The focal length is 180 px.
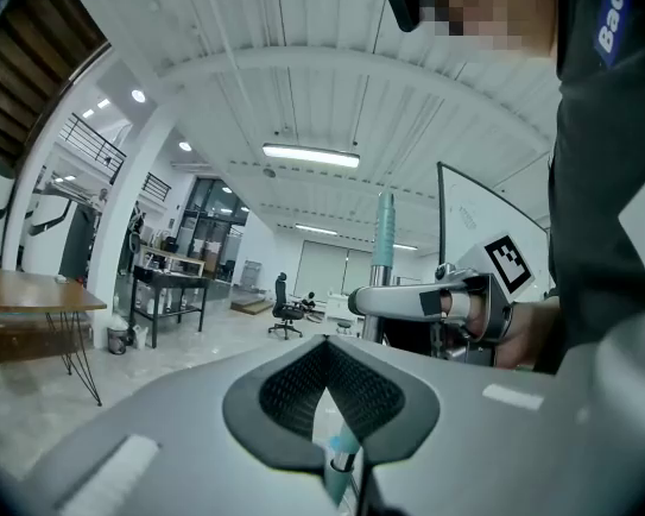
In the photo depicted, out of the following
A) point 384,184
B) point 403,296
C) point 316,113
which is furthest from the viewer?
point 384,184

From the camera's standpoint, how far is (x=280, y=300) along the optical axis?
3377mm

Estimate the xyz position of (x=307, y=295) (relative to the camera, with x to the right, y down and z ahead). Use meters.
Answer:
(-0.498, 1.211, 5.716)

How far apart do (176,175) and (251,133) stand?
724.7 centimetres

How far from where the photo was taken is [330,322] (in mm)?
4948

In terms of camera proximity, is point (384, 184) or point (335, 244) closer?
point (384, 184)

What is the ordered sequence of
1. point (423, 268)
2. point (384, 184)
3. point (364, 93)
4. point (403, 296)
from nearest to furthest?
1. point (403, 296)
2. point (364, 93)
3. point (384, 184)
4. point (423, 268)

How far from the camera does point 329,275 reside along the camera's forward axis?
5735 mm

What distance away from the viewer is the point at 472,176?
1921 mm

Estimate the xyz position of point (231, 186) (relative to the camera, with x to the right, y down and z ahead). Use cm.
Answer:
(-180.1, -140.2, 314.4)

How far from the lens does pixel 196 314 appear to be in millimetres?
2976

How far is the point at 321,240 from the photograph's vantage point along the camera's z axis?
18.815 feet

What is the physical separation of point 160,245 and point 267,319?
3.424 metres

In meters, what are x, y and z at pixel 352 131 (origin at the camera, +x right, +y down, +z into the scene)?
(0.340, -1.450, 1.770)

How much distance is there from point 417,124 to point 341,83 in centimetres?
87.6

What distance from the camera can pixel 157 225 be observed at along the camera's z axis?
584.3 cm

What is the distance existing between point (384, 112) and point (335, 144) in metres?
0.753

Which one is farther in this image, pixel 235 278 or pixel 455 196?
pixel 235 278

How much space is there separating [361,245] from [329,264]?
120.6 centimetres

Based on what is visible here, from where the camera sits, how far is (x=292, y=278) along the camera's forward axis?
5.729 metres

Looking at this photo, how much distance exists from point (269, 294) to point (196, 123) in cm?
499.3

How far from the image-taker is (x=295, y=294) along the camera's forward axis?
5716 mm

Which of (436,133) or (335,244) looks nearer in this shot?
(436,133)
